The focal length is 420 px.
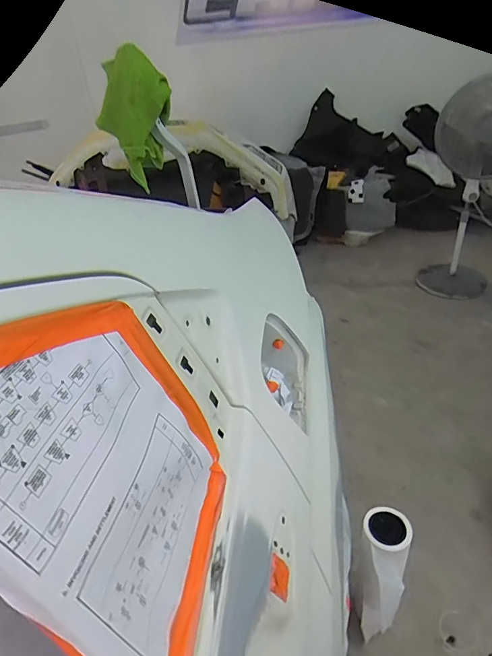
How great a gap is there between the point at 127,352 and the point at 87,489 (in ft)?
0.402

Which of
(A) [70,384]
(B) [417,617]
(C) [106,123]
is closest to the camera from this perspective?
(A) [70,384]

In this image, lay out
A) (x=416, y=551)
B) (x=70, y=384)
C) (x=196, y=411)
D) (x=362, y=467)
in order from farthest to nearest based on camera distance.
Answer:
1. (x=362, y=467)
2. (x=416, y=551)
3. (x=196, y=411)
4. (x=70, y=384)

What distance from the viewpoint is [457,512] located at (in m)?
1.507

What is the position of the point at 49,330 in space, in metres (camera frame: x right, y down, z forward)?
(-0.138, 0.002, 0.294)

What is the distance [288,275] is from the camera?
100.4 centimetres

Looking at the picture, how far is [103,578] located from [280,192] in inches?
105.51

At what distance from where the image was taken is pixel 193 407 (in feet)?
1.393

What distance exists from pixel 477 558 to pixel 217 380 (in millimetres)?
1408

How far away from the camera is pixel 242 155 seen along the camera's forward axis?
2627 millimetres

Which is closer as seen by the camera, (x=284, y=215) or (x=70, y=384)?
(x=70, y=384)

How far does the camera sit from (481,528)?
1455 mm

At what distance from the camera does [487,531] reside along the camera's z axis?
144.4cm

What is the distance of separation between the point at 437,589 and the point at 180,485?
1.426m

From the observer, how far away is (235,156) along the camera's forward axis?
2654 mm

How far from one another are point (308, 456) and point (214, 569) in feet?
0.842

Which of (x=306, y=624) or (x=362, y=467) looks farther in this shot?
(x=362, y=467)

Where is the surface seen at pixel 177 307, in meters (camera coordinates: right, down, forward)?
(-0.078, -0.024, 0.482)

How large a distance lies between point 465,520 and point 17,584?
1644 millimetres

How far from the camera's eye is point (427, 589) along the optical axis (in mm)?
1391

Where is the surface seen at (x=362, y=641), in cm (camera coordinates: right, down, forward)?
(32.9, 88.9, 119.0)

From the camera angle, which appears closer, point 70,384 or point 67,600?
point 67,600

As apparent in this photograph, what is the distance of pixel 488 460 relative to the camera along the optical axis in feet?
5.699
